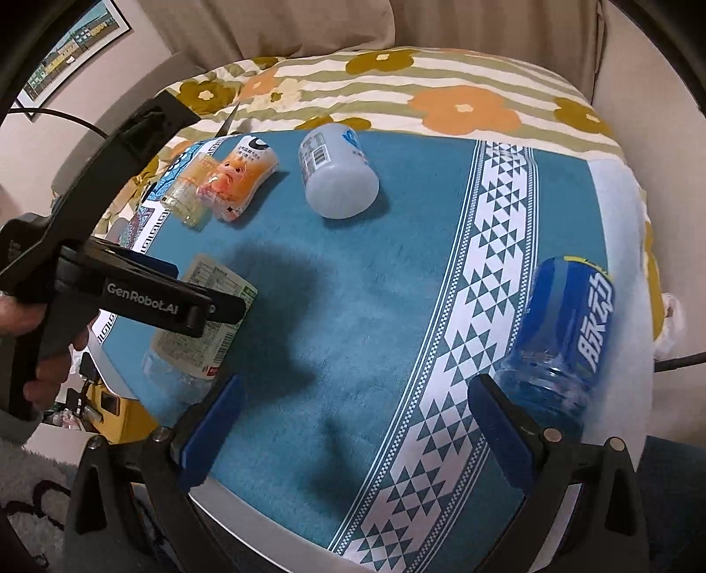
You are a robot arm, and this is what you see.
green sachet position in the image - Not in the image
camera-to-spot at pixel (339, 103) distance - 652 millimetres
less depth (the spot at pixel (421, 509) vs the flowered blanket at pixel (441, 88)) - The spot at pixel (421, 509)
